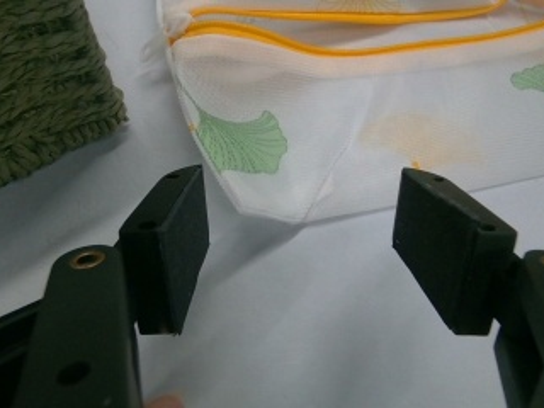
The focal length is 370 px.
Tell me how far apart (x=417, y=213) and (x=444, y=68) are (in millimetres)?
121

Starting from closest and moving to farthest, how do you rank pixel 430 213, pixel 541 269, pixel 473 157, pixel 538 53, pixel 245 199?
pixel 541 269 < pixel 430 213 < pixel 245 199 < pixel 473 157 < pixel 538 53

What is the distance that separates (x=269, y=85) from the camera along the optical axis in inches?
6.43

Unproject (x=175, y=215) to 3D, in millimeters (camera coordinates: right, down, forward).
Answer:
(-21, 2, 80)

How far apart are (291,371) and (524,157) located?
0.141m

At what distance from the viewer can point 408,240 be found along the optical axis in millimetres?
102

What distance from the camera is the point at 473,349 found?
0.125 meters

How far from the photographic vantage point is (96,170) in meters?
0.133

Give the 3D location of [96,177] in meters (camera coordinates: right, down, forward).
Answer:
(-0.063, -0.009, 0.132)

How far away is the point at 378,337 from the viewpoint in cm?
12.2

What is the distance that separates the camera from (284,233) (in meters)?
0.134

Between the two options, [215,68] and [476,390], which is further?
[215,68]

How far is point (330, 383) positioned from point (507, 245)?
0.221 ft

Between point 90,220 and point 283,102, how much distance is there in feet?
0.294

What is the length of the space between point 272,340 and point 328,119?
0.094 metres

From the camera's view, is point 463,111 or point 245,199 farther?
point 463,111

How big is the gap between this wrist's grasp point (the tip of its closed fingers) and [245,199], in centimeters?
3.2

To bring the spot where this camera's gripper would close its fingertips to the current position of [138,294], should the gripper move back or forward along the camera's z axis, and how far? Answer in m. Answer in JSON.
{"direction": "back", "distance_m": 0.035}

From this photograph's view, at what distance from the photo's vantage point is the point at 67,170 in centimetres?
13.1

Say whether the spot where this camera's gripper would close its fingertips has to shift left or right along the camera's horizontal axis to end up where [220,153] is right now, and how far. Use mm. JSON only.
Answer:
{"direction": "left", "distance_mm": 31}

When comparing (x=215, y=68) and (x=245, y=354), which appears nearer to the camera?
(x=245, y=354)

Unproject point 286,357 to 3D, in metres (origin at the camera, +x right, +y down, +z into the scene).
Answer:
(0.004, 0.047, 0.114)

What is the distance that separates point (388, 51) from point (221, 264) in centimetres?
13.6

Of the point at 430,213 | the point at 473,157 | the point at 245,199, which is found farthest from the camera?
the point at 473,157

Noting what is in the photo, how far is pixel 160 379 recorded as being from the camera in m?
0.106

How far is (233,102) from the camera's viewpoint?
157 millimetres

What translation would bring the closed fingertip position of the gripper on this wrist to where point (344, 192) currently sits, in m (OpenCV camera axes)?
(0.017, -0.006, 0.034)
